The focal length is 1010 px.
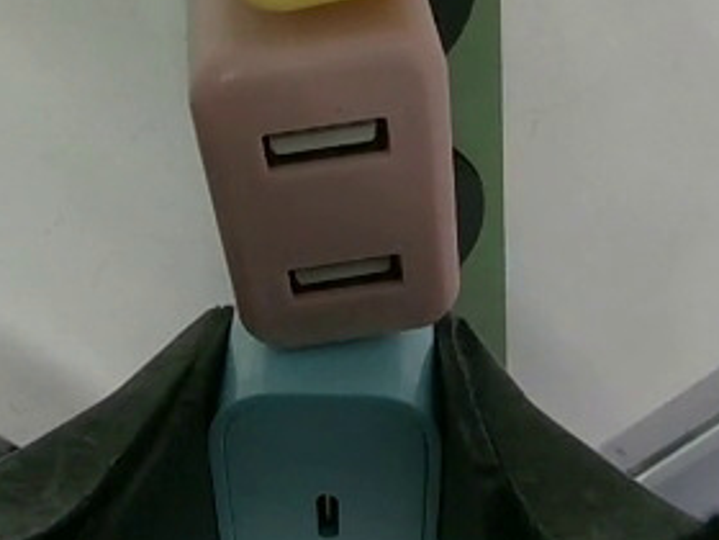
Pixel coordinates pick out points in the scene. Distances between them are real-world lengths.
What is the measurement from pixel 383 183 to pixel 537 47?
0.339 feet

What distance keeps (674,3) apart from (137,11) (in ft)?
0.351

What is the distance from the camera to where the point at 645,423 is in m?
0.309

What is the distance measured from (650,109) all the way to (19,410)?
155 millimetres

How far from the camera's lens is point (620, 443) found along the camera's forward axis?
1.034ft

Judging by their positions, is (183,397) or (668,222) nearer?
(183,397)

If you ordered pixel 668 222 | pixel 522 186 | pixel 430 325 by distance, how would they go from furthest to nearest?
pixel 668 222, pixel 522 186, pixel 430 325

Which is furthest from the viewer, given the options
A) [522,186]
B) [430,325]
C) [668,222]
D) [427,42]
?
[668,222]

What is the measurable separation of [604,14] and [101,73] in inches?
3.87

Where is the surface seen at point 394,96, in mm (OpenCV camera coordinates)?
(3, -17, 99)

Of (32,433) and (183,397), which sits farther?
(32,433)

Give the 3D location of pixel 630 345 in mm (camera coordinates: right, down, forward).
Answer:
(73, 20, 274)

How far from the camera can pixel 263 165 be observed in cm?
10.3

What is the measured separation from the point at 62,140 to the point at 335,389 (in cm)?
10.1

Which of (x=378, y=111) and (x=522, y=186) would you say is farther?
(x=522, y=186)

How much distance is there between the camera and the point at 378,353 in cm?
11.2

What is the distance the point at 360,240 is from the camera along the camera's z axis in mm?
112

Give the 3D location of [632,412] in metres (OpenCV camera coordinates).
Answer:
(0.079, 0.041, 0.295)

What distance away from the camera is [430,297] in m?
0.119

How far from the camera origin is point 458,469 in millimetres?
82

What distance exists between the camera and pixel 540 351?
264mm

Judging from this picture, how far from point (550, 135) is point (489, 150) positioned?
46 millimetres

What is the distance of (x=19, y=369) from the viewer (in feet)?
0.716
